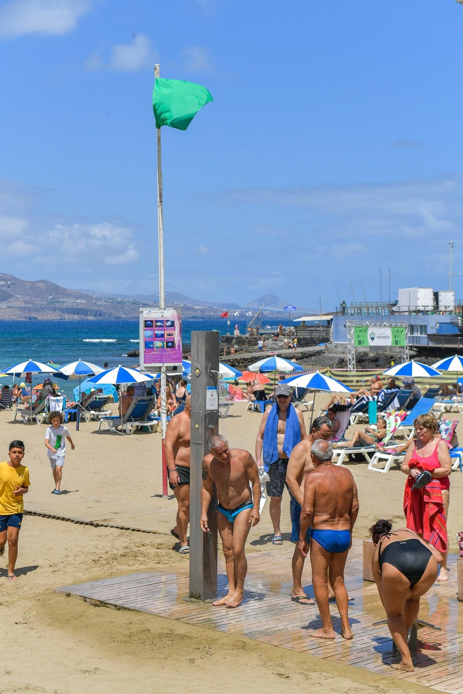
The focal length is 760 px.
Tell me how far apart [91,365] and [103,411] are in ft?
4.12

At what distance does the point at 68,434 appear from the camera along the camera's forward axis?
10.8 meters

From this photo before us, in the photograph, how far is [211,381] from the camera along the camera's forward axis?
19.8 ft

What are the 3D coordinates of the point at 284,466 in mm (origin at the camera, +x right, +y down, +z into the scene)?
(540, 1213, 7691)

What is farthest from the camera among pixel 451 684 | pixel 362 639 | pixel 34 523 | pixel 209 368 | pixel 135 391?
pixel 135 391

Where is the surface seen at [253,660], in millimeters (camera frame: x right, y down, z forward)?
(139, 1986, 4797)

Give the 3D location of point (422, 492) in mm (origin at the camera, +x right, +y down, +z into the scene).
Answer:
(1499, 1145, 5961)

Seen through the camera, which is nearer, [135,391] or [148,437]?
[148,437]

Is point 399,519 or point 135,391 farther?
point 135,391

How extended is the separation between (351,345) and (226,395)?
430 inches

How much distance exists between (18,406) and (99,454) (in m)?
8.97

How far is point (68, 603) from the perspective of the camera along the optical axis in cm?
609

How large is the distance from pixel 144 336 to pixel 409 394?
31.9 ft

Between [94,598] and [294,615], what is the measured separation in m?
1.62

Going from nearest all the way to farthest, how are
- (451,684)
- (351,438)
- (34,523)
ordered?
1. (451,684)
2. (34,523)
3. (351,438)

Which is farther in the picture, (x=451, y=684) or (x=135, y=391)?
(x=135, y=391)

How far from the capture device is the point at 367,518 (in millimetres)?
9156

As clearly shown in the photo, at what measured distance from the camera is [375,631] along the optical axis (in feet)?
17.1

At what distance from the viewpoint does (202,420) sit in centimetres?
597

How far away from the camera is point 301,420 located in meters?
7.68

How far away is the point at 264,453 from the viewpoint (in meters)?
7.72

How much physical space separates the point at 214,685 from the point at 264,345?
55271 mm

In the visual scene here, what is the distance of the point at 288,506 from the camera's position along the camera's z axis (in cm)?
1037
